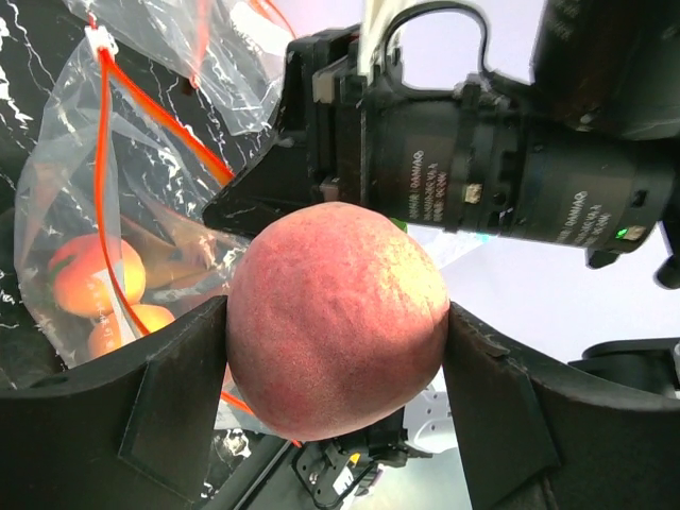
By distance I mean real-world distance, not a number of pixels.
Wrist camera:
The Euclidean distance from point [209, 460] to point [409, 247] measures 42.0 cm.
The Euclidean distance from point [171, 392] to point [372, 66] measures 12.5 cm.
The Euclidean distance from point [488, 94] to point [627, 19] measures 5.6 cm.
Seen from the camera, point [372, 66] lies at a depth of 14.9 cm.
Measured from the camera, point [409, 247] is 12.8 cm away.
